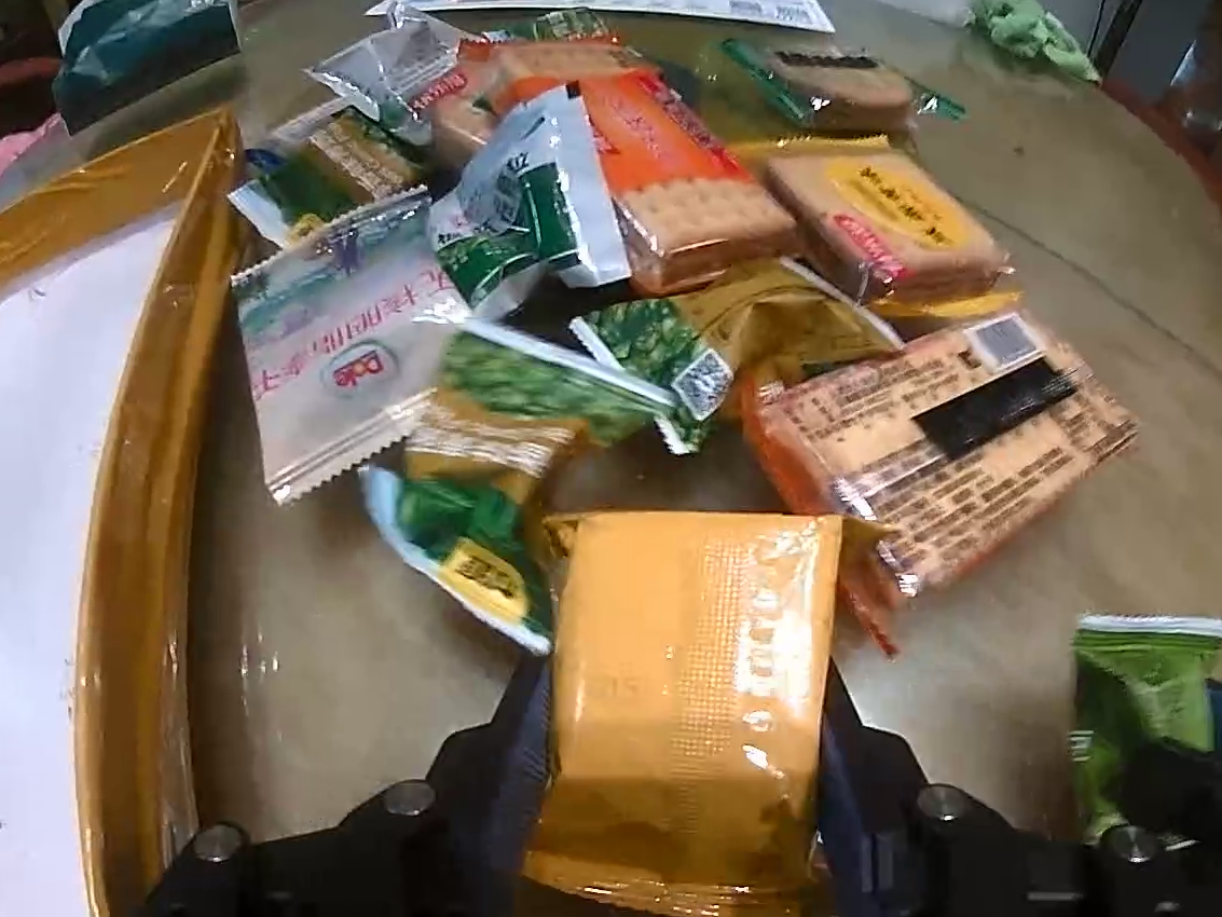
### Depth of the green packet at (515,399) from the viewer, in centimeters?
That's 13.9 centimeters.

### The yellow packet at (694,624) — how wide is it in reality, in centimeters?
About 4.4 centimeters, judging by the image.

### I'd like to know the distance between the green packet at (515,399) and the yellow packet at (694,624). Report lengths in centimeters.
approx 6.5 centimeters

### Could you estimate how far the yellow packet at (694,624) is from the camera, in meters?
About 0.106 meters.

